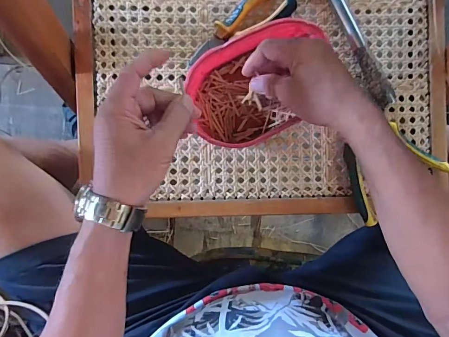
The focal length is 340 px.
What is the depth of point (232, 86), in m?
0.404
